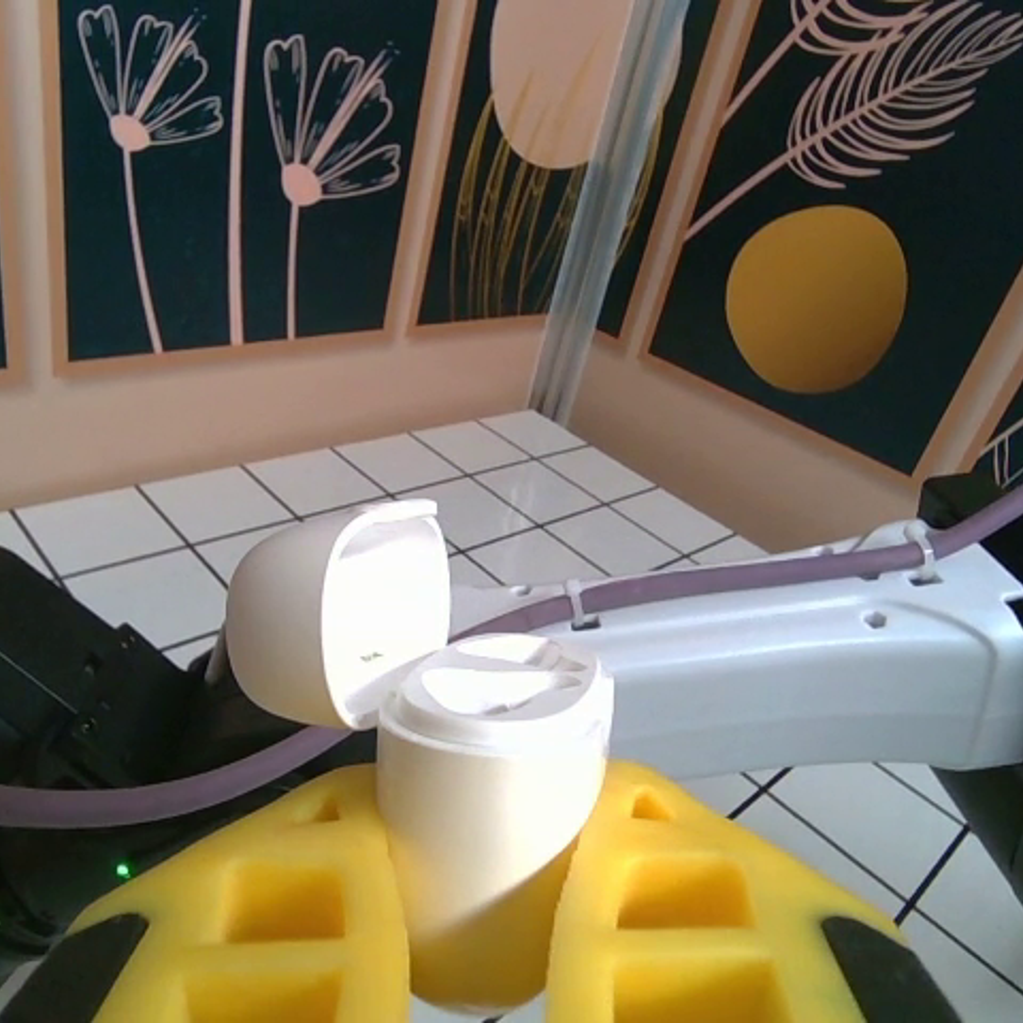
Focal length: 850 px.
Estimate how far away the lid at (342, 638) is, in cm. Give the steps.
Physical span ≈ 2.1 cm
Opposite edges: (328, 518), (354, 727)
Span in pixels = √((354 - 328)² + (727 - 518)²) = 211 px
Depth = focal length × physical span / span in pixels = 850 × 2.1 / 211 = 8.5 cm
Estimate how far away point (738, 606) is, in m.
0.241
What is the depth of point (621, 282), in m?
0.962
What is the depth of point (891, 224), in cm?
74.8
